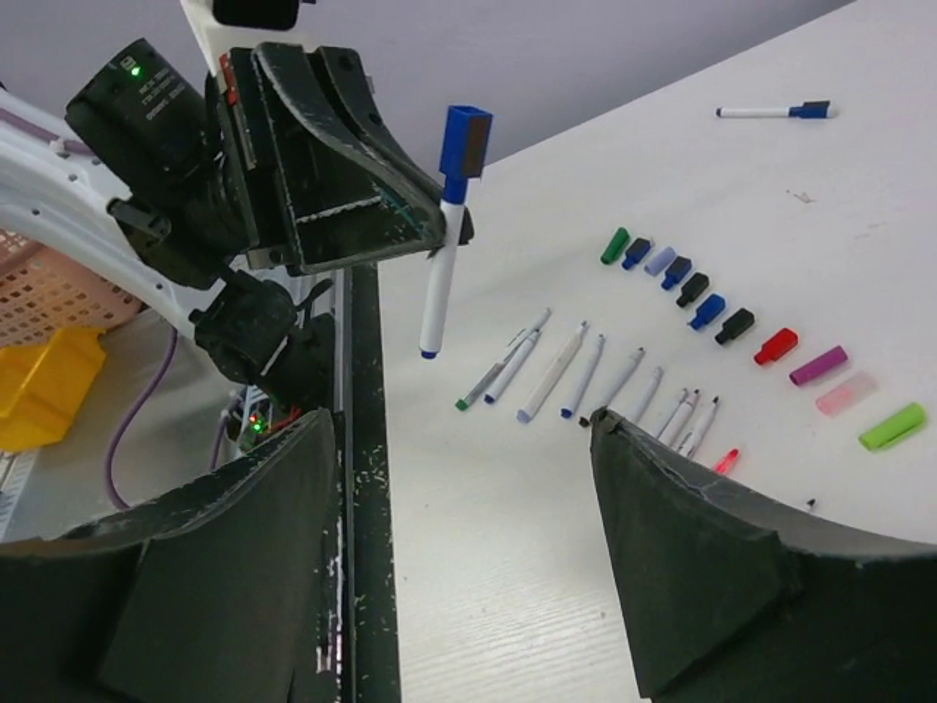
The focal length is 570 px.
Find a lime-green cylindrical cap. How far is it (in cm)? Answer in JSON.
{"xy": [909, 418], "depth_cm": 36.5}
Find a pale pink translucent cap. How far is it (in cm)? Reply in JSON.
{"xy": [860, 384], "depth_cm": 39.1}
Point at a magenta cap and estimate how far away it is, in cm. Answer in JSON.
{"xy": [835, 358], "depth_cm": 40.5}
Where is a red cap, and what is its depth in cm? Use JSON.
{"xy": [785, 340], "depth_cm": 42.7}
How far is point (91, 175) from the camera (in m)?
0.38
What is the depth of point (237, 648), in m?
0.09
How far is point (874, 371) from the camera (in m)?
0.40
